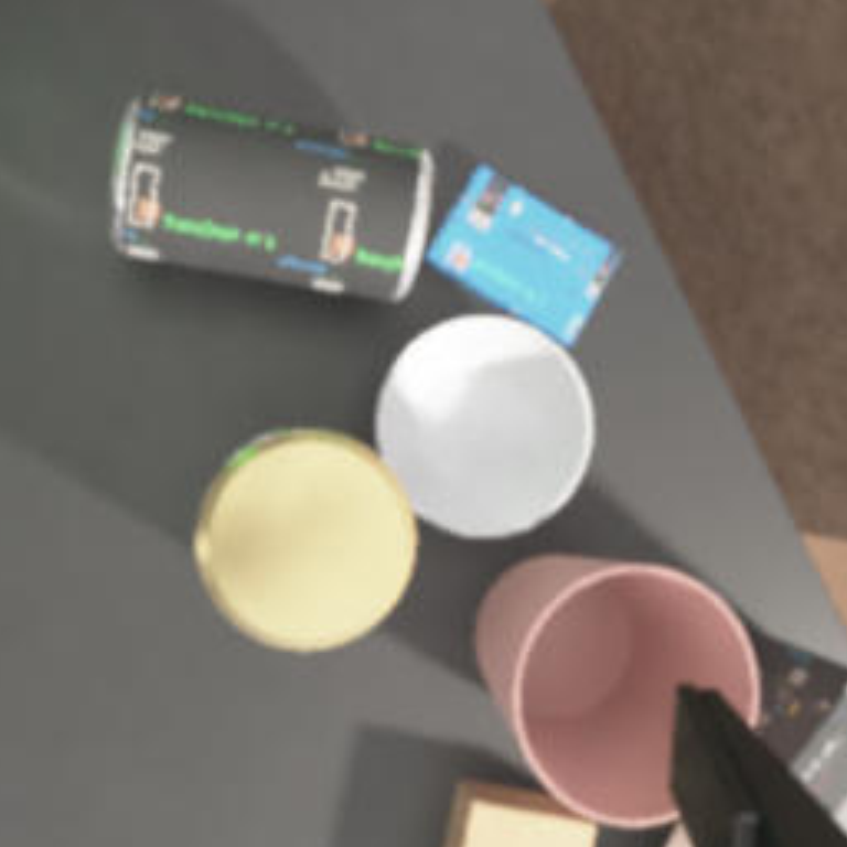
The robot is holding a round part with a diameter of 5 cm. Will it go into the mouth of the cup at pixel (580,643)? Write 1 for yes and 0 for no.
1
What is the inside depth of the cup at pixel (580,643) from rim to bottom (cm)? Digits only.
10
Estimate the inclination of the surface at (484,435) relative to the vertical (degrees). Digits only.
90
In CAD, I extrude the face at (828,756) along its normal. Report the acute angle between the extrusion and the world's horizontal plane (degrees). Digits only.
89
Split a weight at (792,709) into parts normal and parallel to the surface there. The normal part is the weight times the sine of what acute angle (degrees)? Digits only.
0
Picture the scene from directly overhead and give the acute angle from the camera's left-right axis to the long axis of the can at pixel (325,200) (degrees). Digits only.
9
